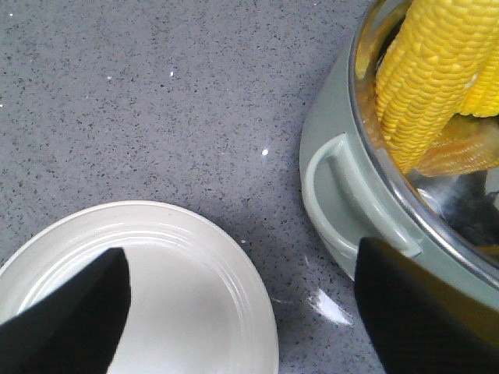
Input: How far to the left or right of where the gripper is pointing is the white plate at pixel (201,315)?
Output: 1.0 in left.
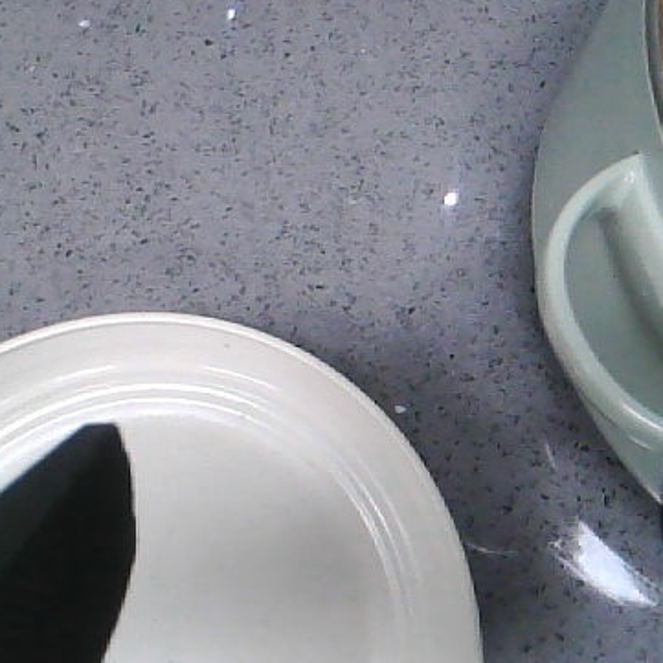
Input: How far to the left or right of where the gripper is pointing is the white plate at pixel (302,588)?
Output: 1.0 in left.
